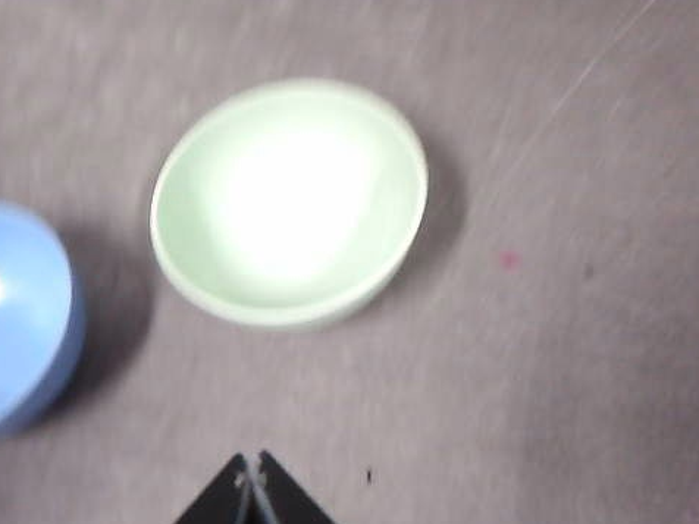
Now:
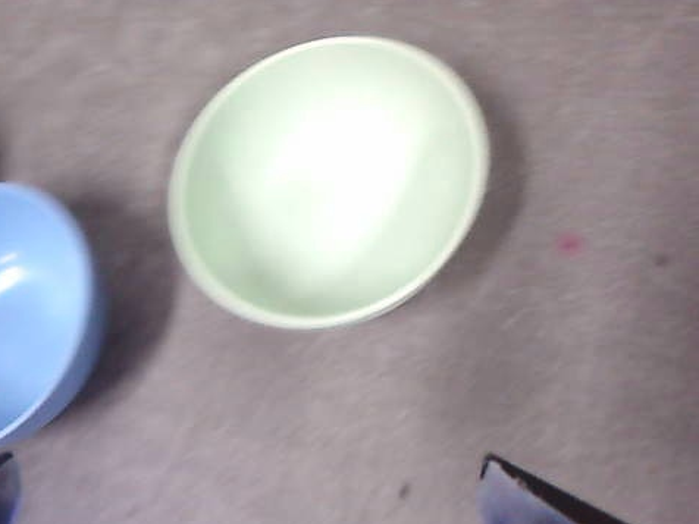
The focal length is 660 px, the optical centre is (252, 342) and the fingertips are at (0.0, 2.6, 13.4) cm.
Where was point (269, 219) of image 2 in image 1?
[240, 240]
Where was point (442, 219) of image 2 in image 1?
[393, 235]
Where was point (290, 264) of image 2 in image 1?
[259, 278]
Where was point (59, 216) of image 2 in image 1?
[45, 236]
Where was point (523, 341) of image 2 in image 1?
[472, 342]
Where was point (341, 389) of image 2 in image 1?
[309, 387]
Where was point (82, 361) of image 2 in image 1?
[63, 364]
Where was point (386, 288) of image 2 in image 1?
[348, 290]
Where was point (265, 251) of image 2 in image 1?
[237, 266]
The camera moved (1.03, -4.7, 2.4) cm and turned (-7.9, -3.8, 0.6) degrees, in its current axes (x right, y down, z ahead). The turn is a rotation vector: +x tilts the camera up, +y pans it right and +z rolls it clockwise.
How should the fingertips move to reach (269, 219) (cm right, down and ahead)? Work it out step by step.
In image 1: (240, 240)
Lens distortion: small
With the camera's turn undone = (240, 240) rotated by (7.9, 3.8, -0.6) degrees = (283, 144)
Shift in y = 144 - 219 = -75 px
Pixels from centre = 144 - 342 = -198 px
Depth = (focal length * move down - pixels from centre * move ahead) / shift = (660 * (-4.7) - (-198) * 2.4) / (-75) = (-3102 - (-475.2)) / (-75) = -2626.8 / (-75) = 35.0 cm
Right of the camera = (x - centre x) * depth / focal length = (269 - 252) * 35.0 / 660 = 0.9 cm
Down from the camera = (y - centre y) * depth / focal length = (219 - 342) * 35.0 / 660 = -6.5 cm
From the fingertips = (right, down, depth) - fingertips = (0.9, -6.5, 35.0) - (0.0, 2.6, 13.4) = (0.9, -9.1, 21.6) cm
Between the fingers? no
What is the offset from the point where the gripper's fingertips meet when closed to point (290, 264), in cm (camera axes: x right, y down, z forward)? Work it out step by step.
In image 1: (259, 278)
Lens distortion: small
With the camera's turn undone = (259, 278) rotated by (7.9, 3.8, -0.6) degrees = (302, 184)
Shift in y = 184 - 264 = -80 px
Pixels from centre = 184 - 342 = -158 px
Depth = (focal length * move down - pixels from centre * move ahead) / shift = (660 * (-4.7) - (-158) * 2.4) / (-80) = (-3102 - (-379.2)) / (-80) = -2722.8 / (-80) = 34.0 cm
Right of the camera = (x - centre x) * depth / focal length = (290 - 252) * 34.0 / 660 = 2.0 cm
Down from the camera = (y - centre y) * depth / focal length = (264 - 342) * 34.0 / 660 = -4.0 cm
From the fingertips = (right, down, depth) - fingertips = (2.0, -4.0, 34.0) - (0.0, 2.6, 13.4) = (2.0, -6.6, 20.6) cm
Between the fingers? no
